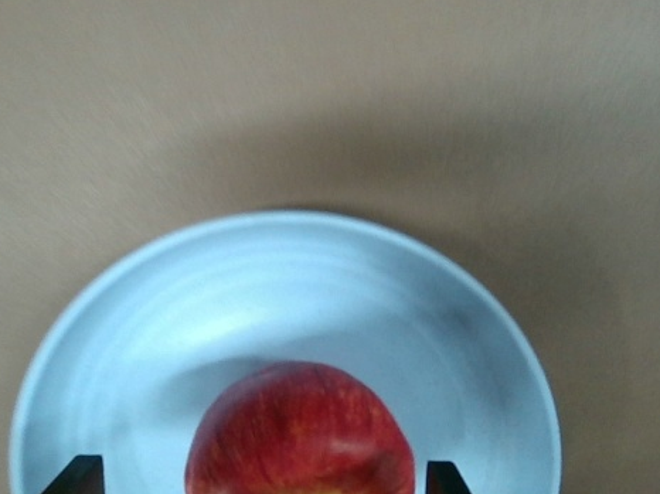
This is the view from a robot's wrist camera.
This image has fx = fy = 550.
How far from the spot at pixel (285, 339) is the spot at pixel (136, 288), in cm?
6 cm.
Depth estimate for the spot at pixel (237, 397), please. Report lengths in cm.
16 cm.
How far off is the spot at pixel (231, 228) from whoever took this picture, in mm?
184 mm.
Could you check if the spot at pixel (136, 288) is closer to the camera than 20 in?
Yes.
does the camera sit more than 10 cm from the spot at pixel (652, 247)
Yes.
